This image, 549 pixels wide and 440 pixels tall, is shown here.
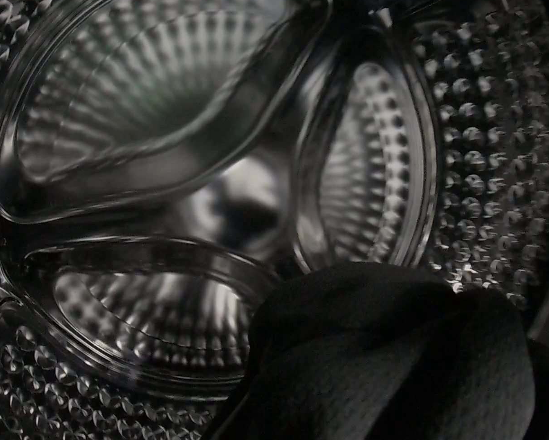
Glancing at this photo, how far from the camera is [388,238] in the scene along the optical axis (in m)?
0.29

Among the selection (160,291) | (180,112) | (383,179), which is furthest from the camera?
(383,179)

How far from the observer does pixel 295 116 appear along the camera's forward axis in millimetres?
191

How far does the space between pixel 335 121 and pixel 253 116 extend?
7.9 cm

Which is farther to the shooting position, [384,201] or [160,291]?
[384,201]

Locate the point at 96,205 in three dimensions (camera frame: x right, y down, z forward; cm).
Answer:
(-15.0, -1.6, 17.4)

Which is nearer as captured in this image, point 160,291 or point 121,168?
point 121,168

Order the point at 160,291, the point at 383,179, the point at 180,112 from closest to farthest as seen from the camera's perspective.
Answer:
the point at 180,112 → the point at 160,291 → the point at 383,179

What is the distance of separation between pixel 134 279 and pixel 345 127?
9.64 inches

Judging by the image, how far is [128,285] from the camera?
19.8 centimetres

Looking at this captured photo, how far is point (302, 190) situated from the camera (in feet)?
0.64

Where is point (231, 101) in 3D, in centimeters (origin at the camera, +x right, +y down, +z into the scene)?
(-3.3, -9.1, 17.3)

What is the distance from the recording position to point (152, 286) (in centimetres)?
20.3

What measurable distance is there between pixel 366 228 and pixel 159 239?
23.1 centimetres

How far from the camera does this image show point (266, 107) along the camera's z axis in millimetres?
182

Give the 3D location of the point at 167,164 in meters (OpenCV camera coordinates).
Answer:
(-0.081, -0.044, 0.171)

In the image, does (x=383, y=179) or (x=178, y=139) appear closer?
(x=178, y=139)

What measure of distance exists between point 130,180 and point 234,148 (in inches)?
3.40

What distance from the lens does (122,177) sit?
0.561 ft

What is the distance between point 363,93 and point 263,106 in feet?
0.40

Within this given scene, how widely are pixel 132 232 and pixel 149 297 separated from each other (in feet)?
0.21

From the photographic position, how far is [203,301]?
21.6cm

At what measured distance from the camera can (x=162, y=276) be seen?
20.3 cm
